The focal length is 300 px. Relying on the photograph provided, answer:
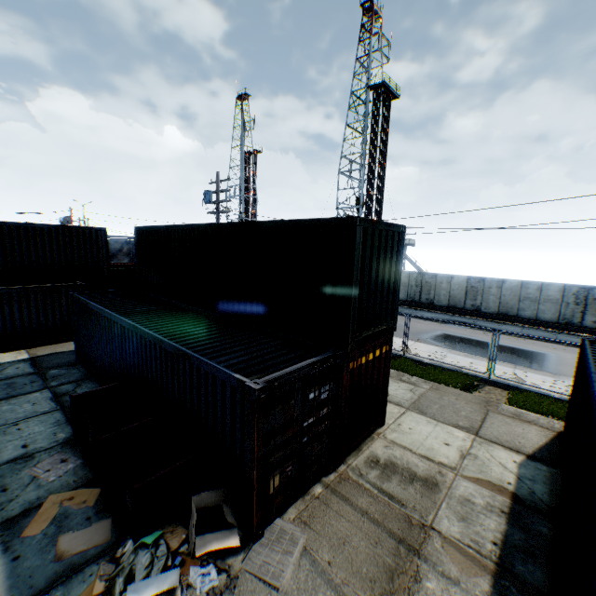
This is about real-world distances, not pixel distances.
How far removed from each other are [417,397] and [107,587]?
980 centimetres

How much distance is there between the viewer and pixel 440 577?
494cm

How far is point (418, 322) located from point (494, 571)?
19467 millimetres

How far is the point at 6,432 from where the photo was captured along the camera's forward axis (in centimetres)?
820

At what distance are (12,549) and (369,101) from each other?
160 ft

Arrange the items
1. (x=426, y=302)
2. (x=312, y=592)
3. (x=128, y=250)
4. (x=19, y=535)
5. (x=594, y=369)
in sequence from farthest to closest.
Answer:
(x=128, y=250) → (x=426, y=302) → (x=594, y=369) → (x=19, y=535) → (x=312, y=592)

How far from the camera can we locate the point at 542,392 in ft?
38.6

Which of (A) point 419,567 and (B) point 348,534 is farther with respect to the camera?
(B) point 348,534

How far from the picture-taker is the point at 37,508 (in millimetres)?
5930

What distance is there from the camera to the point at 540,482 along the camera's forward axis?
23.2 ft

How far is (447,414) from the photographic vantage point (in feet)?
32.5

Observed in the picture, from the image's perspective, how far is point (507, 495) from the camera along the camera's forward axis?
6668mm

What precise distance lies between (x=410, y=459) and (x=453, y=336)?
1434 cm

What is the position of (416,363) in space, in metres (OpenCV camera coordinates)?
(5.90, 3.26, 14.80)

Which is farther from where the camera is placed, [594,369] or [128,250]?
[128,250]

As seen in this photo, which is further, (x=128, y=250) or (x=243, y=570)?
(x=128, y=250)

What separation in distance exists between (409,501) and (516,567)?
189cm

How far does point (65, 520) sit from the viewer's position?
225 inches

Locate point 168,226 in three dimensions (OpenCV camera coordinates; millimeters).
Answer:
(-5255, -2882, 12055)

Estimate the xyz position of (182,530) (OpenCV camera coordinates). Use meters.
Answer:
(-2.16, 4.36, 5.60)

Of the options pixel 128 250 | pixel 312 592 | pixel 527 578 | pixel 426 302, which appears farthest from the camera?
pixel 128 250

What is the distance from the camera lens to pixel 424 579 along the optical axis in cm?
491

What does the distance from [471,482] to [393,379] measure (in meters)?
5.53
